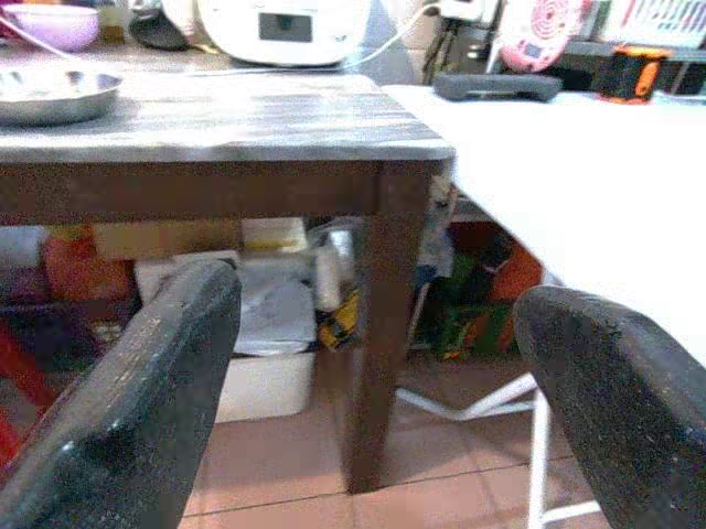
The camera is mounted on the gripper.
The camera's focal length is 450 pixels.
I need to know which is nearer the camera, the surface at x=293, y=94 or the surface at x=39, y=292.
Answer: The surface at x=293, y=94.
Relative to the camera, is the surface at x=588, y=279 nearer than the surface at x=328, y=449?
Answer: Yep.
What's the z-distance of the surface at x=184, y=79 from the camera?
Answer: 26.4 in.
